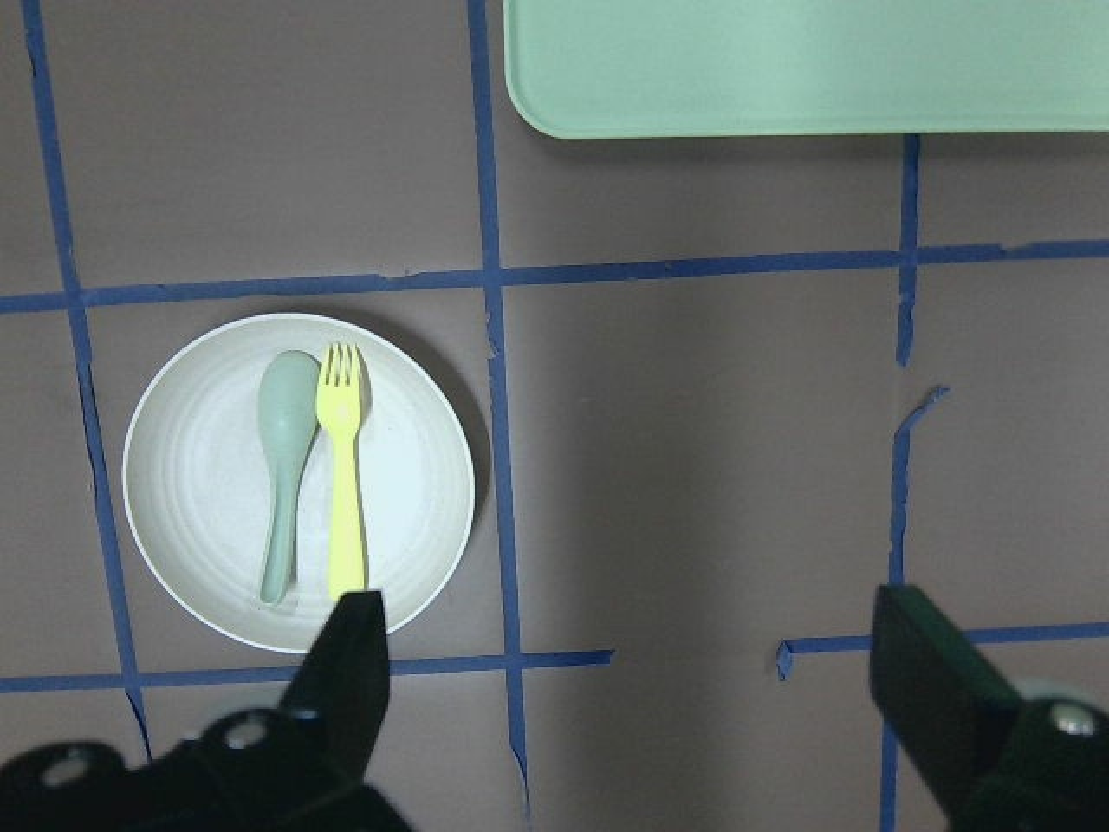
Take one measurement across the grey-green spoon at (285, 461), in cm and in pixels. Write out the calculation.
Physical span ≈ 15.1 cm
Edges: (281, 599), (289, 353)
Span in the image = √((289 − 281)² + (599 − 353)²) = 246 px
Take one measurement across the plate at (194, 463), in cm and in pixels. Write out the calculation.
Physical span ≈ 20.2 cm
Edges: (129, 518), (465, 442)
Span in the image = √((465 − 129)² + (518 − 442)²) = 344 px
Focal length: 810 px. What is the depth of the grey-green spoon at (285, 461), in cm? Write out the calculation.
Distance from the camera = focal length × physical span / span in the image = 810 × 15.1 / 246 = 49.7 cm
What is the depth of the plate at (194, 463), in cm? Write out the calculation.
Distance from the camera = focal length × physical span / span in the image = 810 × 20.2 / 344 = 47.6 cm
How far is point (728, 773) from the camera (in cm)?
52.6
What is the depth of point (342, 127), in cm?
45.0
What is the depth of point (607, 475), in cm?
48.9
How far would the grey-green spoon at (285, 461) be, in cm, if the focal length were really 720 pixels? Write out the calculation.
Distance from the camera = focal length × physical span / span in the image = 720 × 15.1 / 246 = 44.2 cm
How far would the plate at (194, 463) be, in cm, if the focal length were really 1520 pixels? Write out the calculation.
Distance from the camera = focal length × physical span / span in the image = 1520 × 20.2 / 344 = 89.3 cm
